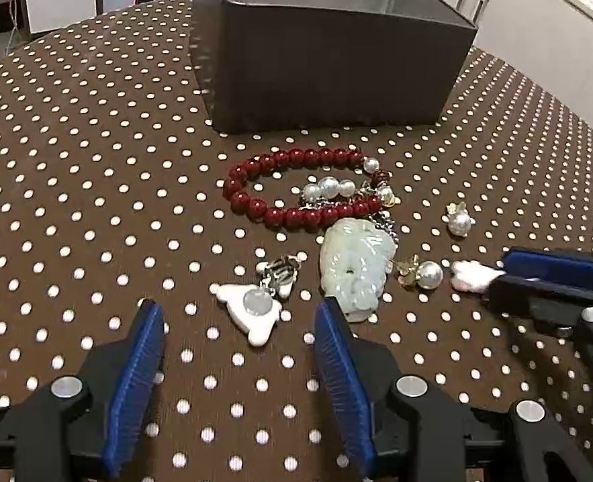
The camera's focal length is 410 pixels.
Operator: the depth at pixel (337, 214) in centimetres?
Robot: 16.9 cm
Operator: Which is further off, pixel (60, 19) or pixel (474, 301)?
Robot: Pixel (60, 19)
Operator: Find the difference in distance from the camera, pixel (455, 66) versus pixel (288, 356). (Unit: centimetres)
Robot: 7.2 cm
Operator: From the camera, how far is pixel (9, 74) in centimetres?
Robot: 19.0 cm
Operator: does the camera sit more than 40 cm from pixel (337, 45)
(yes/no)
Robot: No
Operator: In three-dimensional space, how far apart are pixel (474, 301) and pixel (288, 356) in centimetres?
Robot: 8.4 cm
